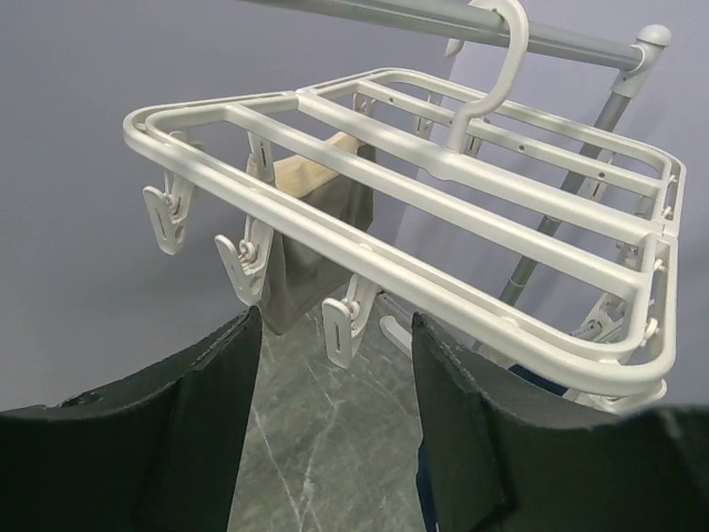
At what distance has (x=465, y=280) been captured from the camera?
82.7 centimetres

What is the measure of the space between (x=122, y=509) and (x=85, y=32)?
438mm

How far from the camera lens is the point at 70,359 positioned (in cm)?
54.0

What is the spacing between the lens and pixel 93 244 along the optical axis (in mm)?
481

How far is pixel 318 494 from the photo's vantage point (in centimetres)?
56.5

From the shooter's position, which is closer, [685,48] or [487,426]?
[487,426]

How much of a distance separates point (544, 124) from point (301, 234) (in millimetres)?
344

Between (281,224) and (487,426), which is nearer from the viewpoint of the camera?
(487,426)

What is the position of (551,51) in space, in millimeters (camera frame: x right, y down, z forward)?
(153, -168, 332)

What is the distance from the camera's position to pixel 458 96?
0.487 meters

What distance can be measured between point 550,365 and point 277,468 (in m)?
0.515

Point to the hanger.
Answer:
[443,222]

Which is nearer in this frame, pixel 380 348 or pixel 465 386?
pixel 465 386

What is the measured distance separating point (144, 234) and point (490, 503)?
531 millimetres

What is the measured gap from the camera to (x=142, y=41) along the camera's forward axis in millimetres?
406

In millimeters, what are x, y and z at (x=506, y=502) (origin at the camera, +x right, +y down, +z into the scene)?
(23, 34, 63)

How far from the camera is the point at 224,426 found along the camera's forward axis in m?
0.108

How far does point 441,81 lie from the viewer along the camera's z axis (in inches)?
19.50
